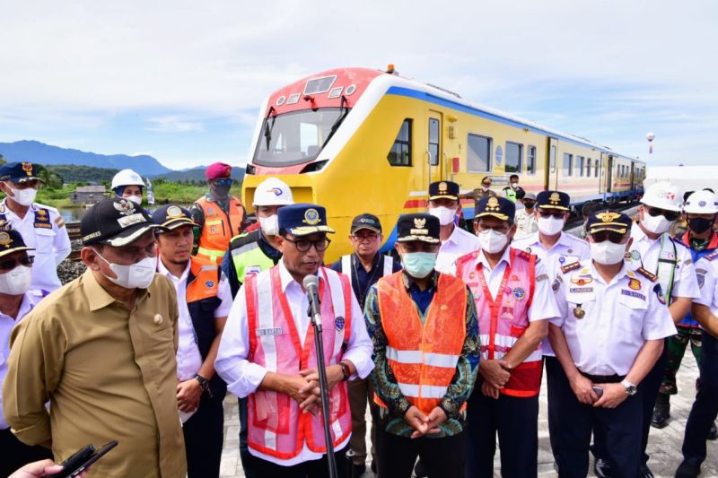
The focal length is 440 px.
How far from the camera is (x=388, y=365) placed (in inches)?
90.7

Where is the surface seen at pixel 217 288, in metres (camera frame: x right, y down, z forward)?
(-0.81, 0.28, 2.51)

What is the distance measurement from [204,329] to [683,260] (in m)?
3.30

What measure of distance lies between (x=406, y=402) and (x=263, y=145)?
588 centimetres

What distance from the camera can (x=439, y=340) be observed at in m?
2.21

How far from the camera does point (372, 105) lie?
639 cm

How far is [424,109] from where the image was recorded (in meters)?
7.34

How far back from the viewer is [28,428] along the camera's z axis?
1.66 m

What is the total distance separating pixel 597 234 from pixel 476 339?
1013 millimetres

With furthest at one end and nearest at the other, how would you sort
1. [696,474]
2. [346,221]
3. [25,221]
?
1. [346,221]
2. [25,221]
3. [696,474]

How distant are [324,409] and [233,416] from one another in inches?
112

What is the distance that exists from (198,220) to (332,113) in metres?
2.92

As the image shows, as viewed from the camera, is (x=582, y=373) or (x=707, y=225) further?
(x=707, y=225)

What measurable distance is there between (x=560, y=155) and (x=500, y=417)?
1301 cm

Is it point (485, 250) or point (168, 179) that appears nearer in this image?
point (485, 250)

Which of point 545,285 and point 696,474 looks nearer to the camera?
point 545,285

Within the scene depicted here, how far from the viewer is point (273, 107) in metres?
7.35

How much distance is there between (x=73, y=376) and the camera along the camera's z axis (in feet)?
5.37

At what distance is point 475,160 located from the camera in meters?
8.90

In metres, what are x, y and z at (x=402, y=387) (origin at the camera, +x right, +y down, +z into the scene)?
(0.22, 0.76, 2.25)

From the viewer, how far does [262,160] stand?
7121mm

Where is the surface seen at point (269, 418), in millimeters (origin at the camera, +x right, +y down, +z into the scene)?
(-411, 825, 2021)

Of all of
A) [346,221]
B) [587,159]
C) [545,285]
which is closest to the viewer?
[545,285]
